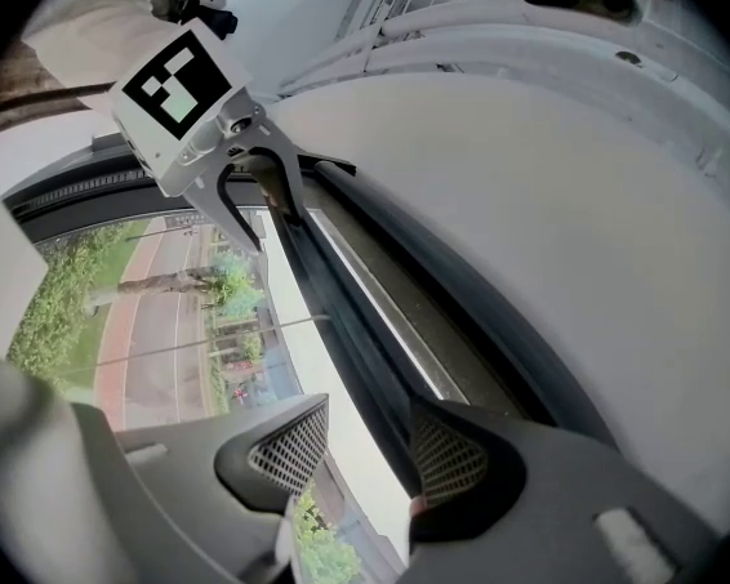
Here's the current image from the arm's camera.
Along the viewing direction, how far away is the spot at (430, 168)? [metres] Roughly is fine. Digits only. 0.32
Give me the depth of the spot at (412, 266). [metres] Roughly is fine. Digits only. 0.20
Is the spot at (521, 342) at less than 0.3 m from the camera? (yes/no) Yes.
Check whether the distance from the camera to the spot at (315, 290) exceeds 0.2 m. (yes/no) No.
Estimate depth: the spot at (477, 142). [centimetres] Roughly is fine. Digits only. 23
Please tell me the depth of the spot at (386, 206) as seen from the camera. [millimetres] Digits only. 257
